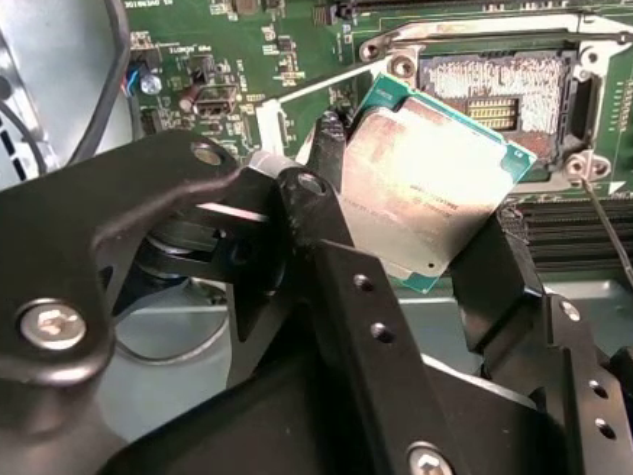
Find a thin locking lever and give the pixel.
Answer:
(622, 248)

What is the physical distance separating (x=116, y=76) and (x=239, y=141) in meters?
0.06

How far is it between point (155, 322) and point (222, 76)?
5.02 inches

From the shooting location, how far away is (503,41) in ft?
0.68

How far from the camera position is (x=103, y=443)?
66 mm

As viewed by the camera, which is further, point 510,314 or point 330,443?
point 510,314

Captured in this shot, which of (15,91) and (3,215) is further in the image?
(15,91)

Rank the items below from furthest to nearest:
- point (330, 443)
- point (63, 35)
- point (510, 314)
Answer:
point (63, 35) → point (510, 314) → point (330, 443)

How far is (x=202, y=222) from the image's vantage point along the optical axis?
0.360 ft

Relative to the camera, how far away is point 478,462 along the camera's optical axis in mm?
74

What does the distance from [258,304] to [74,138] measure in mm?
186

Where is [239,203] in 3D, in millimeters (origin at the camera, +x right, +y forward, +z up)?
(-15, 114, 7)

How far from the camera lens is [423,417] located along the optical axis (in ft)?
0.22

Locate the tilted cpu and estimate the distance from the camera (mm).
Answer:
(426, 191), 143 mm

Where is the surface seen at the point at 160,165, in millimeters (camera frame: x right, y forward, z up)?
(-27, 102, 12)

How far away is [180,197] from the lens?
0.10 m

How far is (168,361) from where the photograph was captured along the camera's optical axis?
26.3cm

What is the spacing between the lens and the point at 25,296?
0.225ft

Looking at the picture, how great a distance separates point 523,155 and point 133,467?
4.42 inches
